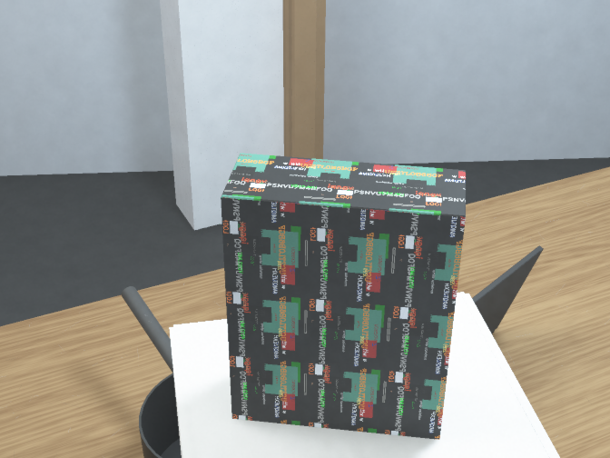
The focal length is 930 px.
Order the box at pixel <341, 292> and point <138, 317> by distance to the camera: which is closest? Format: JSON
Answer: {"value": "box at pixel <341, 292>"}
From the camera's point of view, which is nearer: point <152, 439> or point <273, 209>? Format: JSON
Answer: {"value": "point <273, 209>"}
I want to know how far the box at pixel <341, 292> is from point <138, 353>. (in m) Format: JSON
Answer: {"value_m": 0.8}
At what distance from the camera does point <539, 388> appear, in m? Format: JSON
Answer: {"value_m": 1.4}
